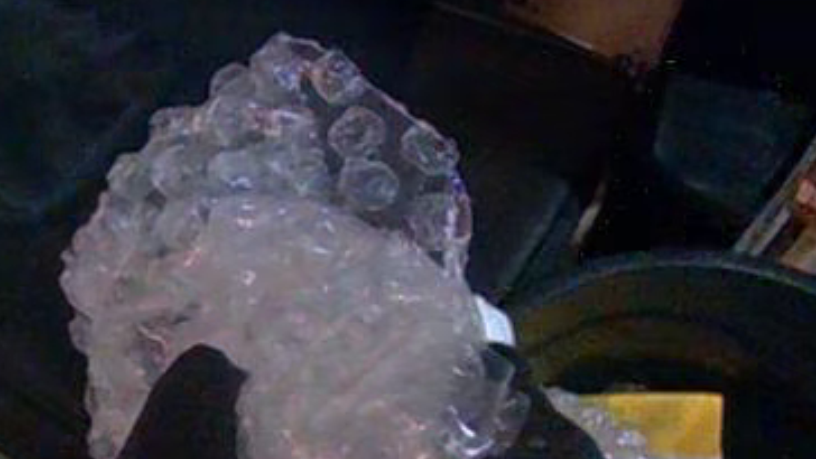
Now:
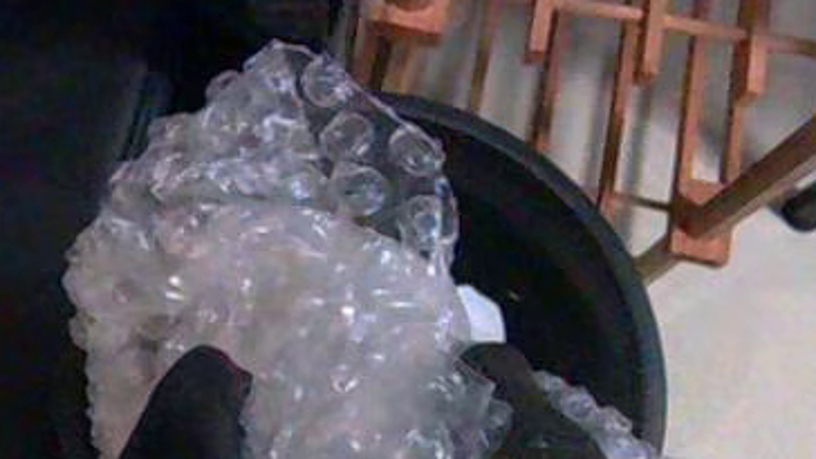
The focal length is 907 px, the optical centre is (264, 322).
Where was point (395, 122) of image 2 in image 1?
on the gripper
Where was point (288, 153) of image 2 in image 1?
moved
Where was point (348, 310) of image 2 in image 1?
moved
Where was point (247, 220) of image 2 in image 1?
moved
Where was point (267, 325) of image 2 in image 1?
moved
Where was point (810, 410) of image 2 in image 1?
out of view
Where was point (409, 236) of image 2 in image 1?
on the gripper
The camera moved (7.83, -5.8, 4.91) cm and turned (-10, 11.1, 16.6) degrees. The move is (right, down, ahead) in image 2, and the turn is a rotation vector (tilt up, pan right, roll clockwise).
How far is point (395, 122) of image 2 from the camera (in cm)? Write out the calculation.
Match in image 1: it moves with the camera, so can't triangulate
Depth ≈ 13.0 cm
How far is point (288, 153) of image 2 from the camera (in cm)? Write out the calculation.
Match in image 1: it moved, so can't triangulate
Depth ≈ 12.5 cm
